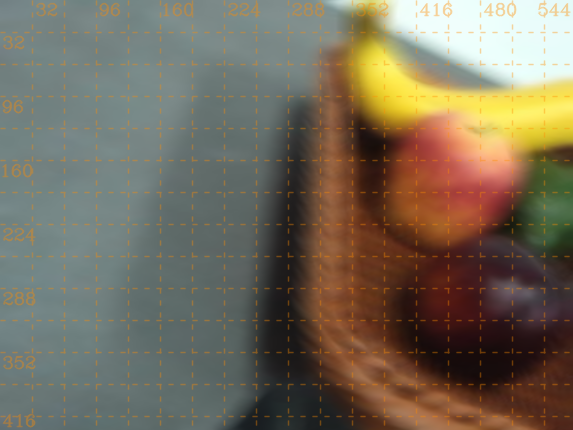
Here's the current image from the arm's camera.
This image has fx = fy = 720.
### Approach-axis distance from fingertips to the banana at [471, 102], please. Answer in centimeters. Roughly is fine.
about 31 cm

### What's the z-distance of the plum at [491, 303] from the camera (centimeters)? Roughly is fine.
about 28 cm

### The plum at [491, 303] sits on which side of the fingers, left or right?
right

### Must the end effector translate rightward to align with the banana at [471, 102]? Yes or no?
yes

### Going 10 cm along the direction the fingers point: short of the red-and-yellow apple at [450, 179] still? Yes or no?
yes

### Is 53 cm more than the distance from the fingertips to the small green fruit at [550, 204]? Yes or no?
yes

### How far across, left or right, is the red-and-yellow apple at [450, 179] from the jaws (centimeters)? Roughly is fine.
8 cm right

